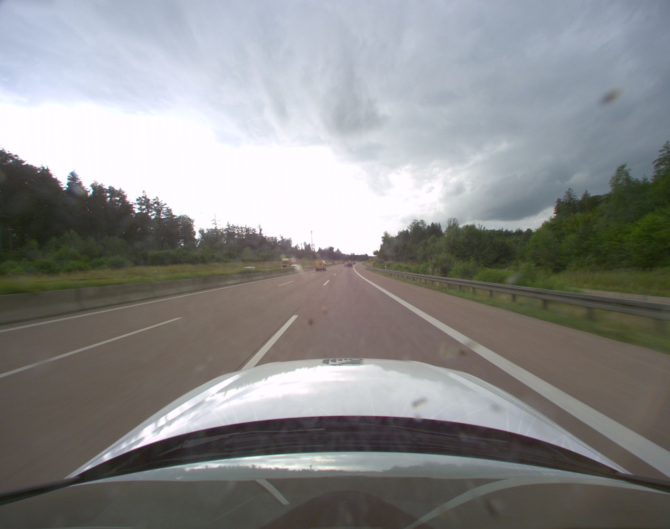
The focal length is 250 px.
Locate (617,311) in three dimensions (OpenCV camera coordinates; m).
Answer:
(6.40, 1.06, 5.58)

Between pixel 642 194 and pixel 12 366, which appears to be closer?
pixel 12 366

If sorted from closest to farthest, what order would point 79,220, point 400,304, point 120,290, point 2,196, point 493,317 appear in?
point 493,317
point 400,304
point 120,290
point 2,196
point 79,220

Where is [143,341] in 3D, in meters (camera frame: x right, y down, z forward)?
(-3.94, 1.57, 5.26)

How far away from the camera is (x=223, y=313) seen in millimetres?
8179

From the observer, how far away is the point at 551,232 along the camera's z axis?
37863 mm

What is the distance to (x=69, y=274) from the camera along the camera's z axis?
33134 mm

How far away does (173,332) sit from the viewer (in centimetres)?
597

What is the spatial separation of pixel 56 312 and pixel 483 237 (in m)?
71.2

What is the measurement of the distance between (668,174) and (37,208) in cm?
14159

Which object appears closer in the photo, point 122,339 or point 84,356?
point 84,356

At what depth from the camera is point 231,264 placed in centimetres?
7801

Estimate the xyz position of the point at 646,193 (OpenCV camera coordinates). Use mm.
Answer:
(43020, -9763, 33949)

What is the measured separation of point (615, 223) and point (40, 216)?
131364mm

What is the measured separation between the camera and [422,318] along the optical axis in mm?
6888

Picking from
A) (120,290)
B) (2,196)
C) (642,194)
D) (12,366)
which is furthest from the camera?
(2,196)

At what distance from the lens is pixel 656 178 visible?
36.7m

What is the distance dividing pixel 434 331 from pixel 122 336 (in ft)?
22.8

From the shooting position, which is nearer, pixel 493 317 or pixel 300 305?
pixel 493 317

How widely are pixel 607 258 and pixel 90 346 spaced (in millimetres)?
47528

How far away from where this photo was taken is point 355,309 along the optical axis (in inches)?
332

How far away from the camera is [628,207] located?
34726 mm

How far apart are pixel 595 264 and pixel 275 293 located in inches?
1595
